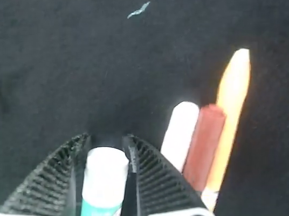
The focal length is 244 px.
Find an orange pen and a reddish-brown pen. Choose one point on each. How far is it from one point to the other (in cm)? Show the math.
Orange pen: at (231, 87), depth ≈ 11.9 cm
Reddish-brown pen: at (203, 146), depth ≈ 12.2 cm
Offset across the image ≈ 3.2 cm
Depth offset = 12.2 − 11.9 = 0.3 cm
Straight-line distance = √(offset across the image² + depth offset²) = √(3.2² + 0.3²) = 3.2 cm
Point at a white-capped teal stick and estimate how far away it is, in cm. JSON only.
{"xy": [104, 172], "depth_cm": 12.0}
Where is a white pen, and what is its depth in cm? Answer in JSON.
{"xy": [179, 130], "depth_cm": 12.5}
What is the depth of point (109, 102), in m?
0.12
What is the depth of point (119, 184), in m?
0.12
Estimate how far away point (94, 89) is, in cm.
12.1
